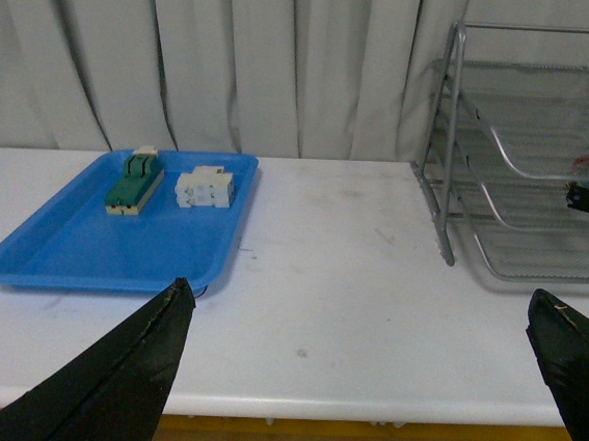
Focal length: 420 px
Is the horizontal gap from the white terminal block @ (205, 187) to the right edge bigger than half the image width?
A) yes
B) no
A
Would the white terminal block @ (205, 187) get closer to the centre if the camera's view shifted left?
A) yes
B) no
A
